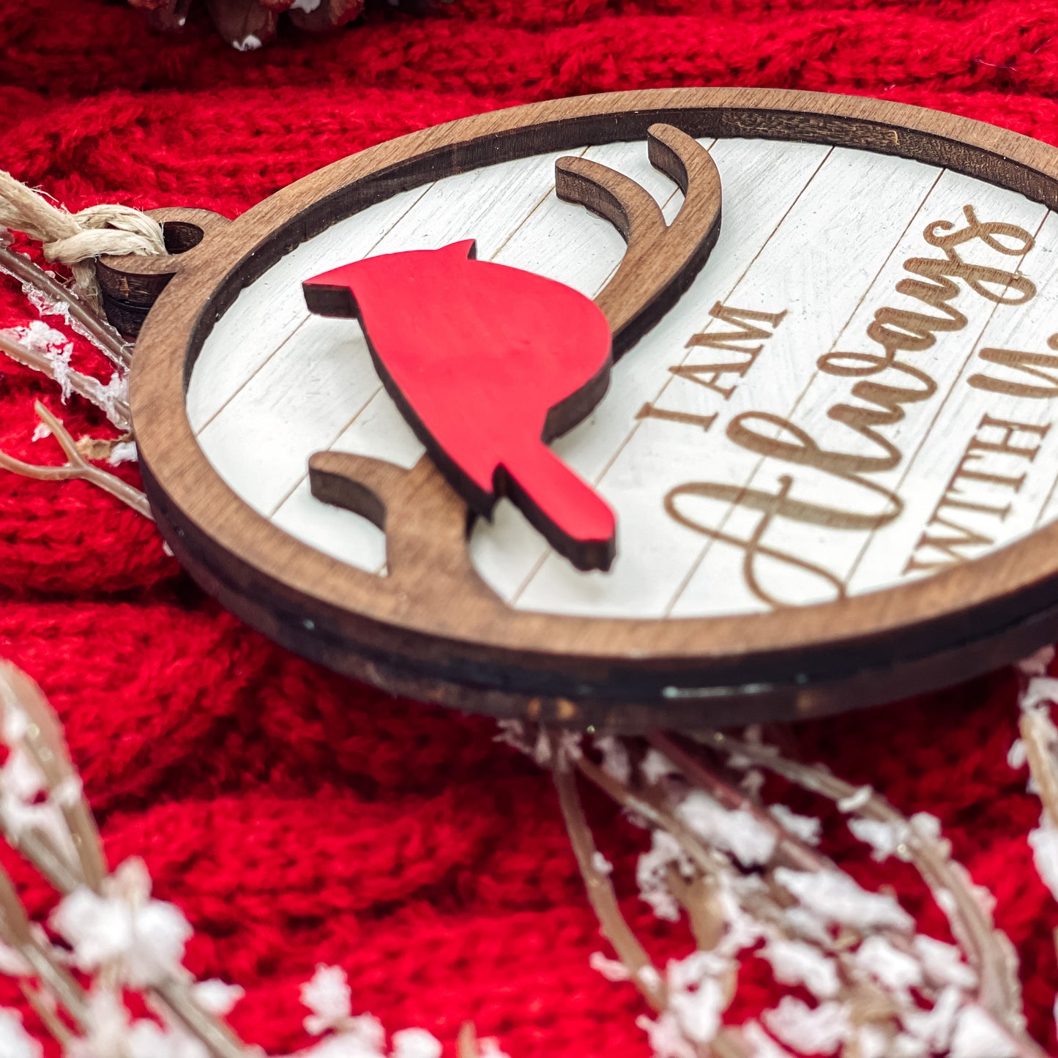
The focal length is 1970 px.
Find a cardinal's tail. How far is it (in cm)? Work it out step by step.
Location: (561, 506)
Endpoints: (513, 454), (611, 562)
Apparent size = √((611 - 513)² + (562 - 454)²) = 146 px
Real size ≈ 1.4 cm
Distance from the camera = focal length × real size / apparent size = 1970 × 1.4 / 146 = 18.9 cm
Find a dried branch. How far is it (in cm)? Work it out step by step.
Location: (606, 895)
Endpoints: (553, 770), (657, 1012)
Apparent size = √((657 - 553)² + (1012 - 770)²) = 263 px
Real size ≈ 2.6 cm
Distance from the camera = focal length × real size / apparent size = 1970 × 2.6 / 263 = 19.5 cm
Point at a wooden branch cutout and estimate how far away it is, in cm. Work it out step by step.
Location: (526, 341)
Endpoints: (430, 455), (701, 147)
Apparent size = √((701 - 430)² + (455 - 147)²) = 410 px
Real size ≈ 4.4 cm
Distance from the camera = focal length × real size / apparent size = 1970 × 4.4 / 410 = 21.1 cm
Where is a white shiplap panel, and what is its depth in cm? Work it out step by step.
Location: (815, 318)
Endpoints: (580, 613), (891, 159)
Apparent size = √((891 - 580)² + (613 - 159)²) = 550 px
Real size ≈ 6.1 cm
Distance from the camera = focal length × real size / apparent size = 1970 × 6.1 / 550 = 21.8 cm
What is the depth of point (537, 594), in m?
0.189
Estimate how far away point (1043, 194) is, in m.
0.233
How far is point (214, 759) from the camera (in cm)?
21.6
